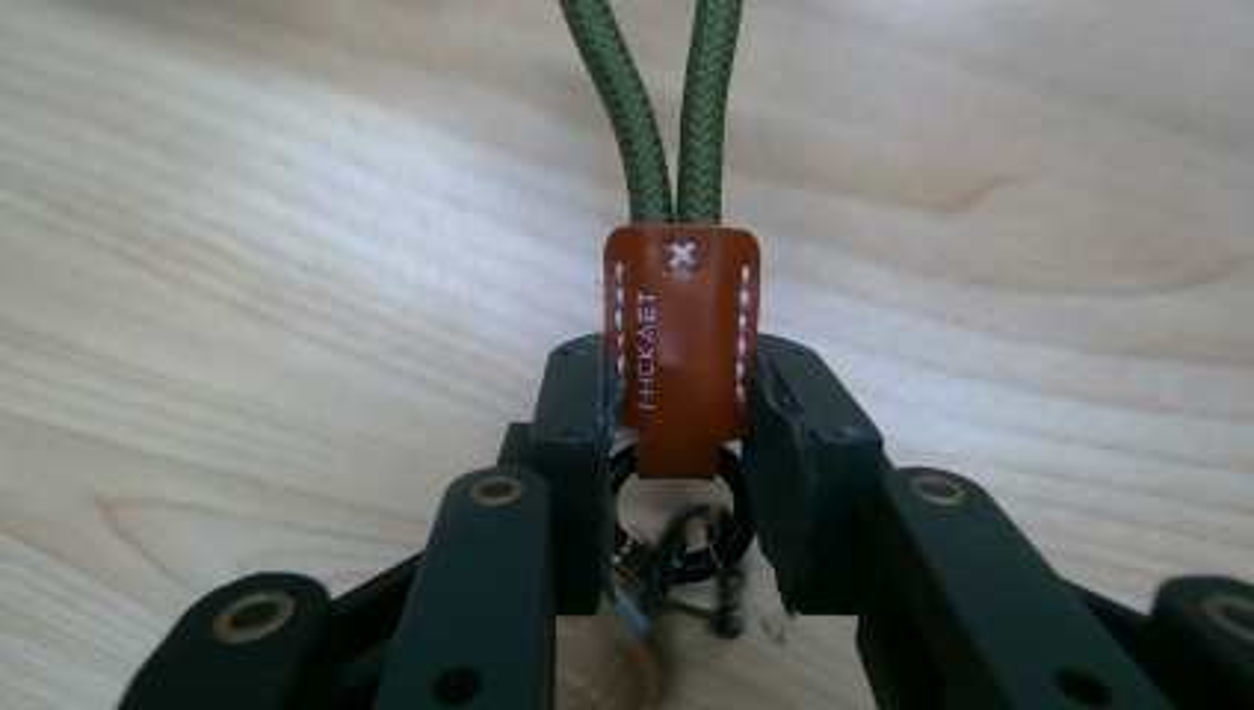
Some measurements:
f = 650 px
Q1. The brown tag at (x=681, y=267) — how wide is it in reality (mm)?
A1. 21 millimetres

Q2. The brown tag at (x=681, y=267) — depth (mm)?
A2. 90 millimetres

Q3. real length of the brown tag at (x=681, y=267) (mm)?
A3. 36 millimetres

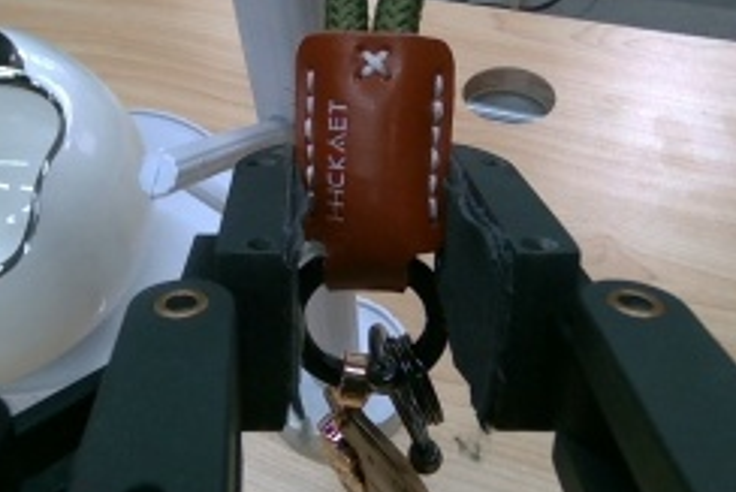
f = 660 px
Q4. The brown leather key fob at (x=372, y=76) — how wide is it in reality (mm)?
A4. 21 millimetres

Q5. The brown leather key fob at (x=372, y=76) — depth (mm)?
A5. 91 millimetres

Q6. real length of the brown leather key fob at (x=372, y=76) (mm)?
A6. 36 millimetres

